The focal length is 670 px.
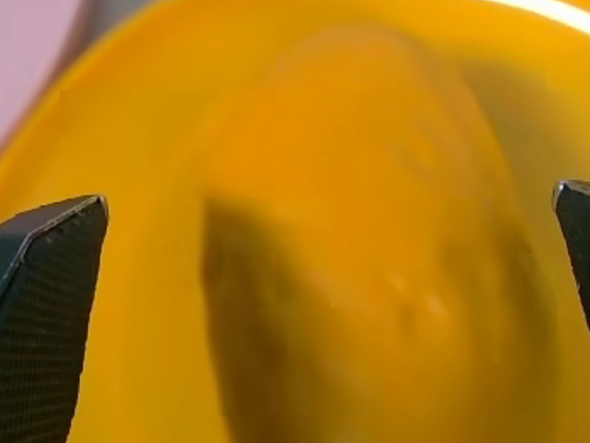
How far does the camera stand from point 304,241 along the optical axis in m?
0.103

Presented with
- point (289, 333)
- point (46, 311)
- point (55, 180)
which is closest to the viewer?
point (46, 311)

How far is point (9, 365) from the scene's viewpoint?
0.221 ft

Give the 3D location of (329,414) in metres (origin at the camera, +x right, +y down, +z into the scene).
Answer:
(0.005, 0.027, 0.096)

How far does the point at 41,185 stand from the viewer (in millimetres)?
171

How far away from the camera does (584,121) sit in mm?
170

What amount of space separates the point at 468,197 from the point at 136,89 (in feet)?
0.366

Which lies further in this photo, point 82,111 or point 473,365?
point 82,111

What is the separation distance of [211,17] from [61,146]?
5.7 centimetres

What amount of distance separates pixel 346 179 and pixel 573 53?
10.3 centimetres

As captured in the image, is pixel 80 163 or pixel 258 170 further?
pixel 80 163

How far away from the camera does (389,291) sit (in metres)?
0.097

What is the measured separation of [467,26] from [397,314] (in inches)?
4.59

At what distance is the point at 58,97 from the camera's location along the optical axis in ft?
0.578

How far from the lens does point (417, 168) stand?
10.6 centimetres

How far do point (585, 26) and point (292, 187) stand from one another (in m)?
0.113

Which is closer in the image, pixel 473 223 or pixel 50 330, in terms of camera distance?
pixel 50 330

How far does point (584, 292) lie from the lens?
9.7 centimetres

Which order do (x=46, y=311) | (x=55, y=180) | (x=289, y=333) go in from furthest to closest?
(x=55, y=180)
(x=289, y=333)
(x=46, y=311)

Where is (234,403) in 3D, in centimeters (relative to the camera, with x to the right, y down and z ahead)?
(-1.0, 2.8, 10.7)

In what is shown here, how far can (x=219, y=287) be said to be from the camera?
111mm

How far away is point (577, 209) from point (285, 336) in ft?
0.150

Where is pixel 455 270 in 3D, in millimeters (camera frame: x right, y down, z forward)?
(23, 7, 99)
